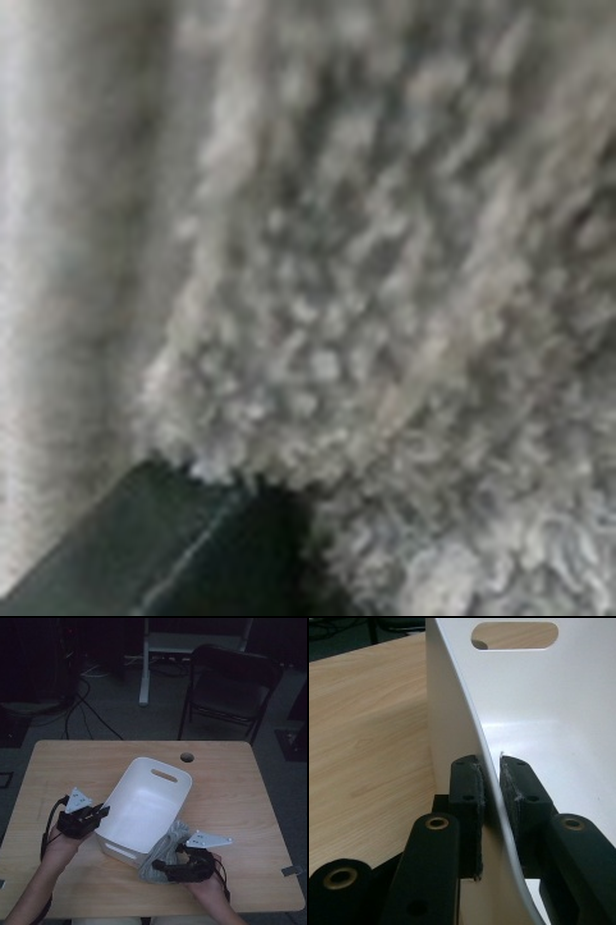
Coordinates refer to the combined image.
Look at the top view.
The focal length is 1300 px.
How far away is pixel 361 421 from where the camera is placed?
0.289 ft

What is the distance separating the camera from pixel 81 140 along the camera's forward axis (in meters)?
0.085

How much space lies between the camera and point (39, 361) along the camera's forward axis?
0.096 meters

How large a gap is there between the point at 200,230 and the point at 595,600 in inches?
1.42

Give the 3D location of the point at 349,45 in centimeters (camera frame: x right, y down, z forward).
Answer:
(0.3, -1.4, 7.3)

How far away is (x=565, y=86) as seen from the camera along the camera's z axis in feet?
0.232

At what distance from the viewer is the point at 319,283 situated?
0.083 m

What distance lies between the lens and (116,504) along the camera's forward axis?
0.091 metres

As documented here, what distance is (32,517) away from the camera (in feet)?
0.347

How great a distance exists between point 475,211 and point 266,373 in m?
0.020

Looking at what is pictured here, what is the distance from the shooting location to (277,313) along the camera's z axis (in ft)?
0.281

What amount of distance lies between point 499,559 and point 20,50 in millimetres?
44

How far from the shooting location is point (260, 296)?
0.085 meters

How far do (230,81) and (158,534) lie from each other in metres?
0.029

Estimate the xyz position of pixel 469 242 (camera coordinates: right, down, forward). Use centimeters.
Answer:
(1.0, -0.4, 7.8)

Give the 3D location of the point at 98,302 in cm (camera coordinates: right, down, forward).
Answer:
(-1.3, 0.0, 9.2)
